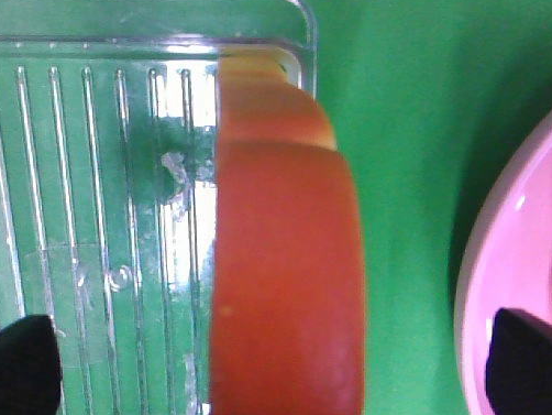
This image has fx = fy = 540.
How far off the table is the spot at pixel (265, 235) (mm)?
Its height is 129 millimeters.
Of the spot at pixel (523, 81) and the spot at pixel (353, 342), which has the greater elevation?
The spot at pixel (353, 342) is higher.
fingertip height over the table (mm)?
I'd estimate 85 millimeters.
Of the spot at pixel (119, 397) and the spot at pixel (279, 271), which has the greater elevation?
The spot at pixel (279, 271) is higher.
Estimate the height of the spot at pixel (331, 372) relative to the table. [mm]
It's 135 millimeters up.
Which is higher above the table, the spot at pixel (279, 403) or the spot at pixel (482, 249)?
It's the spot at pixel (279, 403).
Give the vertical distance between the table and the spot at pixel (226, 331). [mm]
It's 133 millimeters up.
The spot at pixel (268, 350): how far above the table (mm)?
Its height is 134 millimeters.
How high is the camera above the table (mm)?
The camera is at 192 millimeters.
